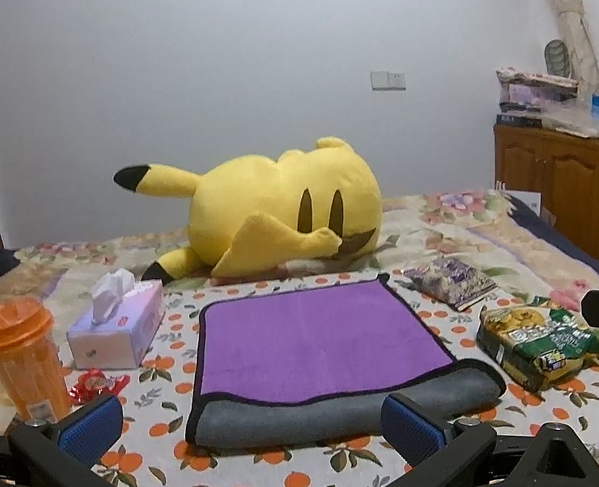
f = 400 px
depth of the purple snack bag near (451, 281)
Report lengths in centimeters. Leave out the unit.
57.3

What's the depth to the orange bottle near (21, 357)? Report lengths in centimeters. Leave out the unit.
28.2

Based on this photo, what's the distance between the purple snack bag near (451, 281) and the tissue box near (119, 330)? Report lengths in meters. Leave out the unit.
0.464

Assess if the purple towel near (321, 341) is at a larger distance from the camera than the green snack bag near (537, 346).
Yes.

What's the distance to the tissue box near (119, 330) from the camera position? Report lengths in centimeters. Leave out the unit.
42.6

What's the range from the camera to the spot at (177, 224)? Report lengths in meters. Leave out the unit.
1.793

